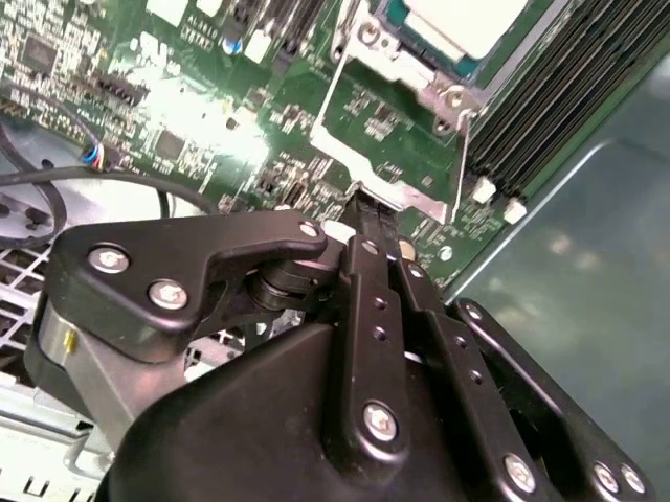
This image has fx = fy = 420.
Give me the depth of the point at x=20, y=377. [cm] roughly 15.8 centimetres
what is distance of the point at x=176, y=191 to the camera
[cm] roughly 19.1 centimetres
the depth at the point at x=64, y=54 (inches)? roughly 6.6 inches
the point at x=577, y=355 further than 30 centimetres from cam no
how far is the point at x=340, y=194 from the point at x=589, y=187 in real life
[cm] roughly 11.3 centimetres
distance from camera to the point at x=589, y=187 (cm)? roughly 18.4 centimetres
